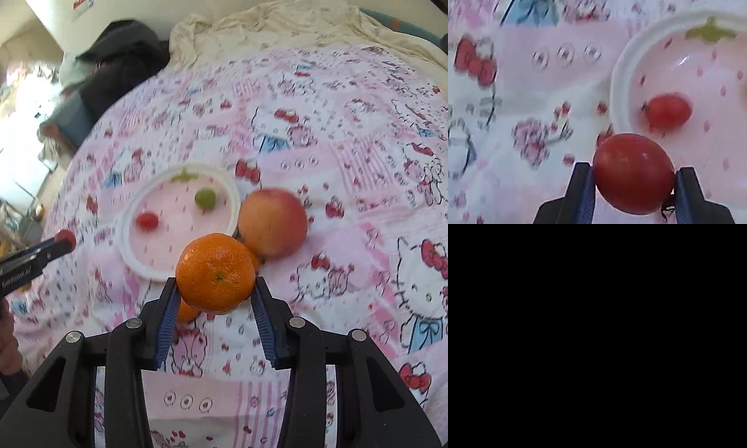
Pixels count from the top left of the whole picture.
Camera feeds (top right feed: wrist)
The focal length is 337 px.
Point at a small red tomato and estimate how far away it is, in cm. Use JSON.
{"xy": [667, 110], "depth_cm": 25.7}
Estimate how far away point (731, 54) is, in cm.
31.2
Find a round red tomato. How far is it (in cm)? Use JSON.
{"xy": [633, 172], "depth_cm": 11.7}
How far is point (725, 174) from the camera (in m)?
0.255
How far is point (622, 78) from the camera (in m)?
0.267
